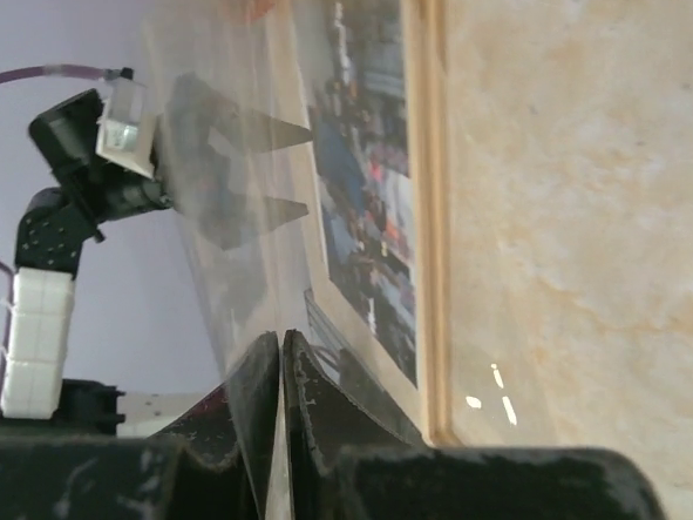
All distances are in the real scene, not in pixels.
> Measure the spot at pixel column 49, row 85 to the spot at pixel column 686, row 198, straight line.
0.805 meters
> Is the spot at pixel column 579, row 427 in front of the spot at pixel column 686, row 198, as seen from the camera? Return a boolean.
False
> Now find how far the spot at pixel column 579, row 427 is from the spot at pixel column 35, row 274.
Roughly 0.465 meters.
> The spot at pixel column 603, row 340 to the spot at pixel column 39, row 146, how far?
Estimated: 0.458 meters.
> Depth-wise, the spot at pixel column 39, row 146 or the spot at pixel column 603, row 340: which comes first?
The closer one is the spot at pixel column 603, row 340.
> Distance of the spot at pixel column 683, row 382 from camera < 0.1 meters? Return a boolean.
False
> Which would the camera see as farther away: the spot at pixel column 49, row 85 or the spot at pixel column 35, row 274?
The more distant is the spot at pixel column 49, row 85.
